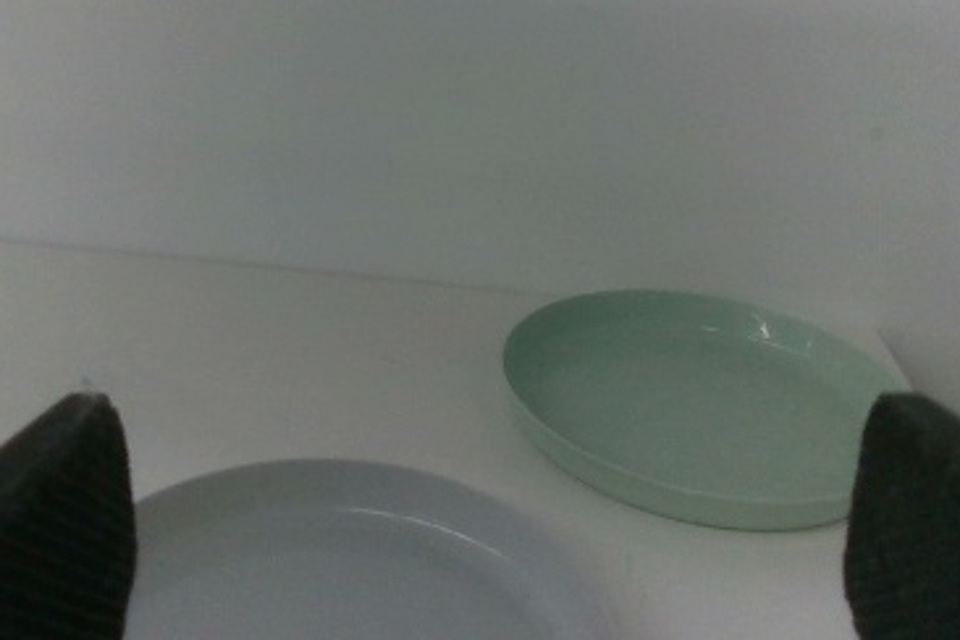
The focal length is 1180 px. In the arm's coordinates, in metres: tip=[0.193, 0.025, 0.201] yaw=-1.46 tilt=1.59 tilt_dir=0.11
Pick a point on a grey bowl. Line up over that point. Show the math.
Grey bowl: at (352, 549)
Going straight down, the gripper lands: below the picture
Gap right in the picture: about -0.010 m
Gap up in the picture: about 0.262 m
Picture right, in the arm's axes = (cos(yaw), sin(yaw)) = (cos(-1.46), sin(-1.46)) = (0.111, -0.994)
Picture up, in the arm's axes = (-sin(yaw), cos(yaw)) = (0.994, 0.111)
Move = gap right * picture right + gap up * picture up = -0.010 * (0.111, -0.994) + 0.262 * (0.994, 0.111) = (0.259, 0.039) m
Goal = tip + move = (0.193, 0.025) + (0.259, 0.039) = (0.452, 0.064) m
Distance to move = sqrt(0.259^2 + 0.039^2) = 0.262 m
Lined up already (within 0.02 m)? 0.262 >= 0.02, so no
